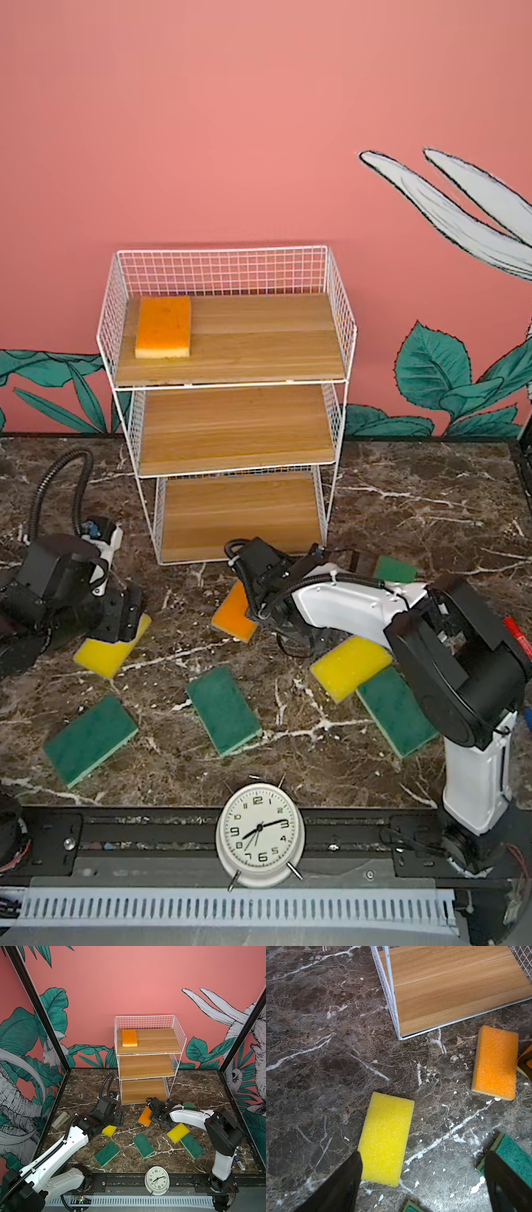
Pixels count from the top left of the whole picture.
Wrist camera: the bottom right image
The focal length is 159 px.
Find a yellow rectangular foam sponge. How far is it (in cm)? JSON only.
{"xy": [386, 1140], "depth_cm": 23.5}
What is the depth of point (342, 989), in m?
0.323
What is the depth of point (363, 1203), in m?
0.231
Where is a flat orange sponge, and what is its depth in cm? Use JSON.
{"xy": [494, 1062], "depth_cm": 27.7}
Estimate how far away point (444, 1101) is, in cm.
27.5
